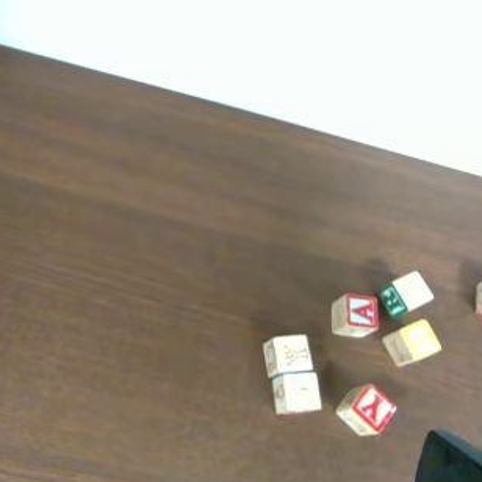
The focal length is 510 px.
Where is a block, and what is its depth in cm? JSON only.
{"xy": [410, 343], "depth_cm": 44.7}
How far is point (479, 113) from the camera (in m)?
0.486
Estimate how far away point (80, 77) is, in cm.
53.4
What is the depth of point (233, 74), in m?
0.507
